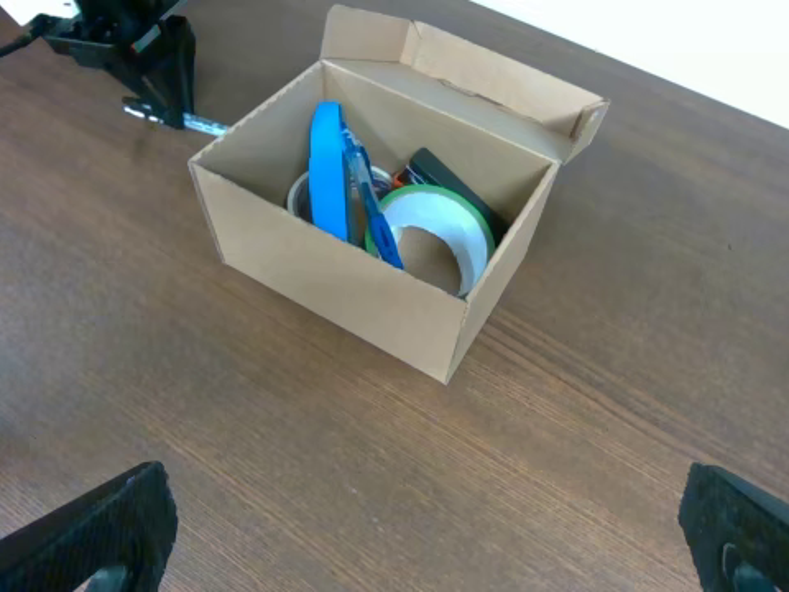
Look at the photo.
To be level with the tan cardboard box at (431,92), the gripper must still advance 0.37 m.
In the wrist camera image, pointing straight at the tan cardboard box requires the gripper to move up.
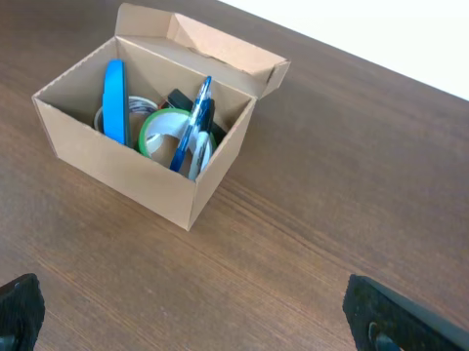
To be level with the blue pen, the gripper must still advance 0.29 m.
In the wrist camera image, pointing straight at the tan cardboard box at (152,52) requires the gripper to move up.
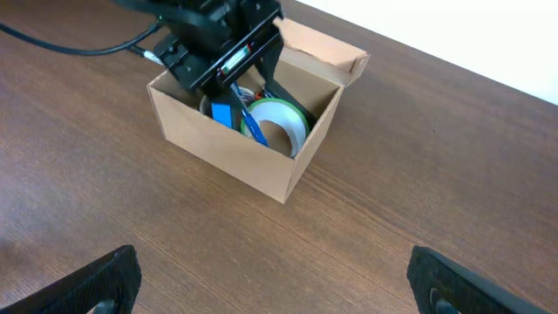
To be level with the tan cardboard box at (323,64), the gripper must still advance 0.41 m.
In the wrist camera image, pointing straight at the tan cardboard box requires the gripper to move up.
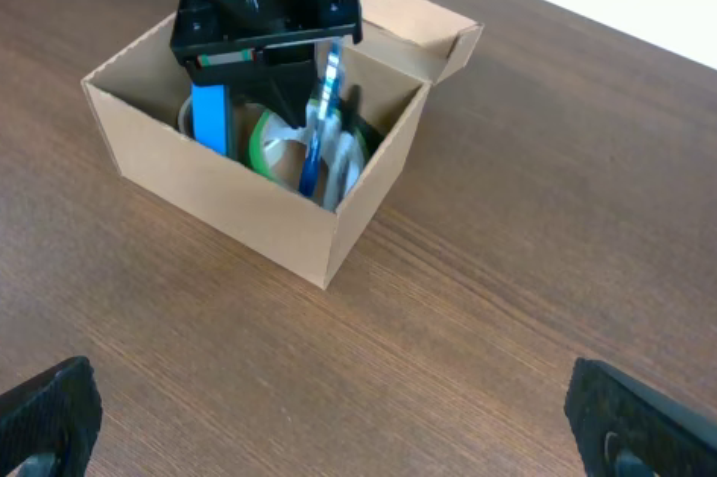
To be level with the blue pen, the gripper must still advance 0.29 m.
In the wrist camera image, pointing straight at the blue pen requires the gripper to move up.
